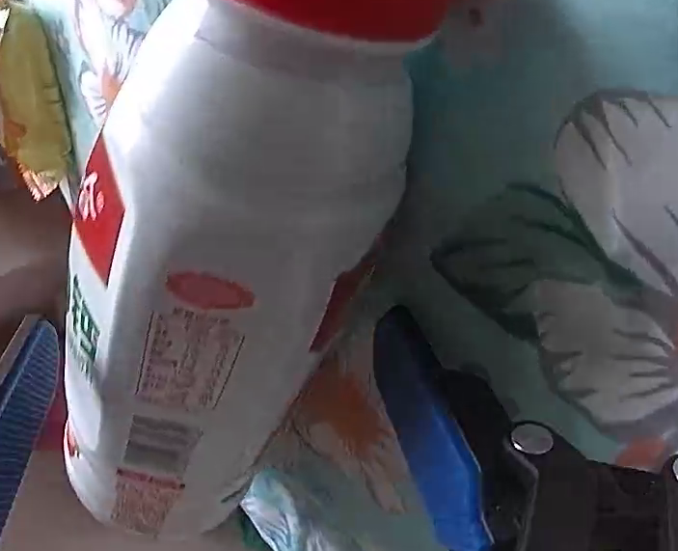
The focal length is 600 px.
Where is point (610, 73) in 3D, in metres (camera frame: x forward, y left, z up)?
(0.068, -0.036, 0.024)

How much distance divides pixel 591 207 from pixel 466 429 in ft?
0.124

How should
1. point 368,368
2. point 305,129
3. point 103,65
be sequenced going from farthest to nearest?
point 103,65, point 368,368, point 305,129

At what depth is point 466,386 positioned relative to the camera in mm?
99

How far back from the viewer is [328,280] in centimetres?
9.6

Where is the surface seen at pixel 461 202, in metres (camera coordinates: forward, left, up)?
(0.099, -0.021, 0.012)

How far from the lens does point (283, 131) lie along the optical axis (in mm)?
77

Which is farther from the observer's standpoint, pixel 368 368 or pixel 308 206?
pixel 368 368

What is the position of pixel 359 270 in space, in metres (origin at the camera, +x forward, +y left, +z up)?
(0.100, -0.003, 0.001)

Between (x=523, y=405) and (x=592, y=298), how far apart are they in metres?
0.029

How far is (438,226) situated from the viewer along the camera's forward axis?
106mm

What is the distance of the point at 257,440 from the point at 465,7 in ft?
0.320

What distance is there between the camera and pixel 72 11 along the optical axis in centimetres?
16.9

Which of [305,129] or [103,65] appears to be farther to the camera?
[103,65]

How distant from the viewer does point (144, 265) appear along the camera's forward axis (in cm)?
8.8

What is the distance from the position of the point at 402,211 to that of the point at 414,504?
8.1cm

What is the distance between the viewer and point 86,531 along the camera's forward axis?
4.467 ft

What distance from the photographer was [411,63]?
93mm

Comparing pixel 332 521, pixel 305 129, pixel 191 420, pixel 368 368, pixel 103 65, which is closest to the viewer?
pixel 305 129

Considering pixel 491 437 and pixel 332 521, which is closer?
pixel 491 437

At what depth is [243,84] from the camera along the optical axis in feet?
0.237

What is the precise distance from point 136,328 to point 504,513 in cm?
6.6
